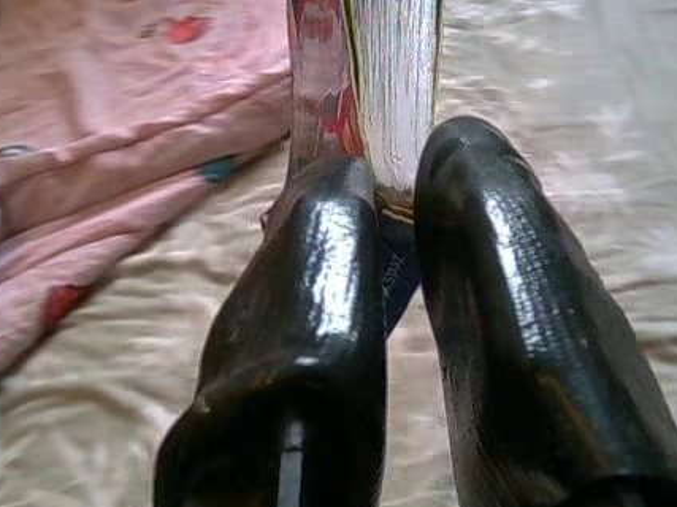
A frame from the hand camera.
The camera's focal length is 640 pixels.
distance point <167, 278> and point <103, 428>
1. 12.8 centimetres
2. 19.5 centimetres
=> 1
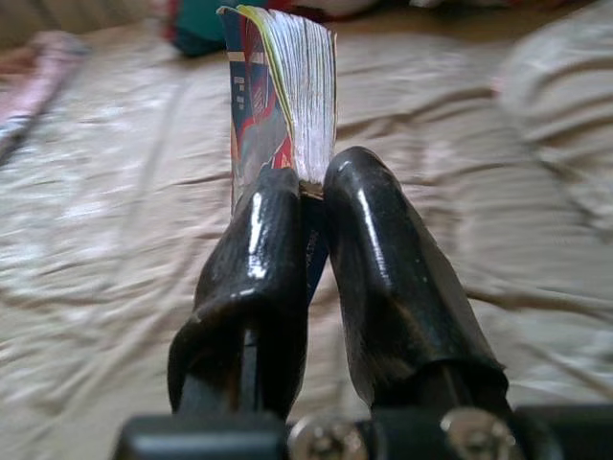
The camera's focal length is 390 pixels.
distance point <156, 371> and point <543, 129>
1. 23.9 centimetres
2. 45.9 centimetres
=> 2
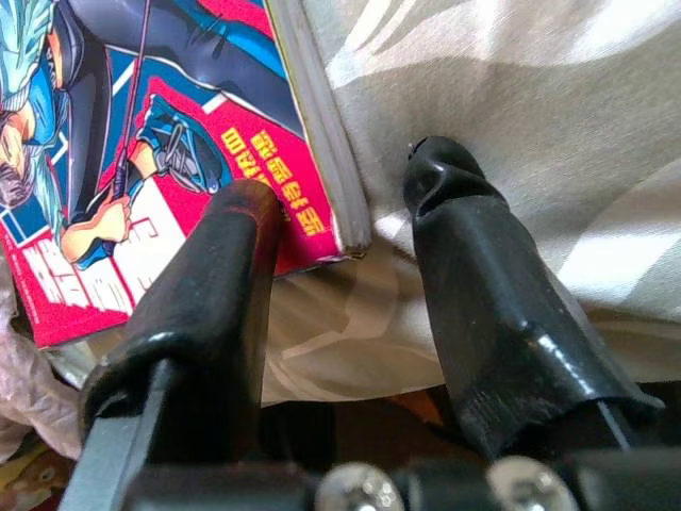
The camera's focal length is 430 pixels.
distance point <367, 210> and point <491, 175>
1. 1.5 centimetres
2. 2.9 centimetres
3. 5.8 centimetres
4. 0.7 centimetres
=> 2
